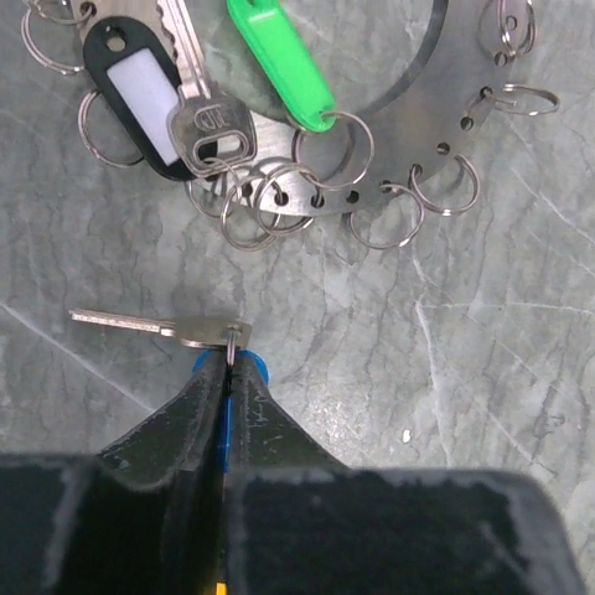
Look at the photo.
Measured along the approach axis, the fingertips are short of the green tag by 7 cm.
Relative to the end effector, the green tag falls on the right.
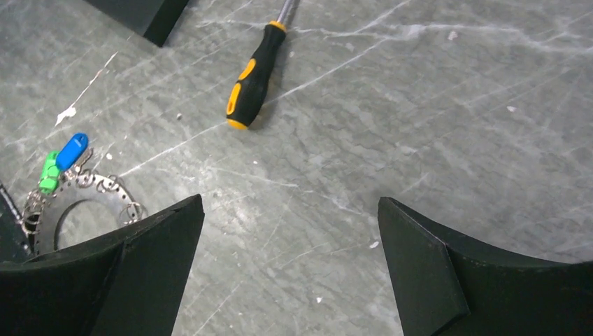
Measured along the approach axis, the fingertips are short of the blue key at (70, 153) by 15 cm.
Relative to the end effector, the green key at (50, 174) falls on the left.
